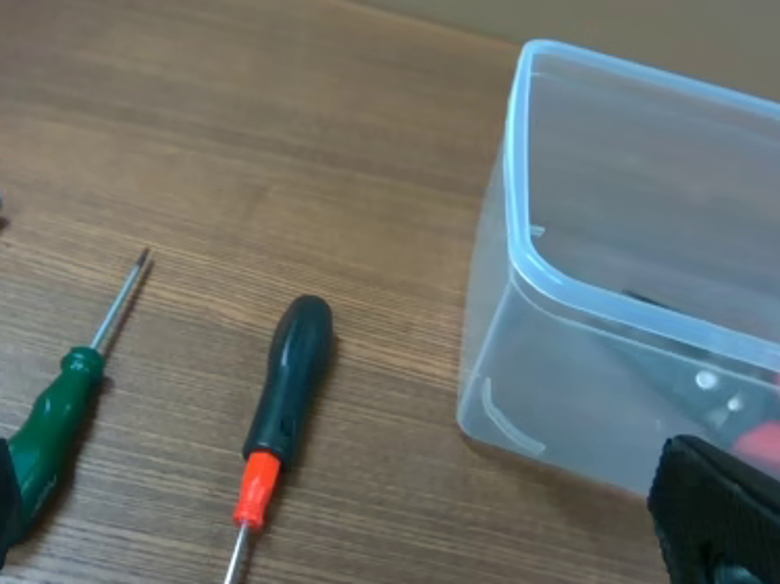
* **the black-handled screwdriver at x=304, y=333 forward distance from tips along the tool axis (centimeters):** 15
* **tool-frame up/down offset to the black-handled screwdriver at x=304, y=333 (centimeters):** down 8
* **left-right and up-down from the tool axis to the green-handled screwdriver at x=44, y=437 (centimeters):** left 10, then down 9
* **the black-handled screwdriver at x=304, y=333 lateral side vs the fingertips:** left
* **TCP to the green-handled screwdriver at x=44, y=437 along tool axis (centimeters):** 10
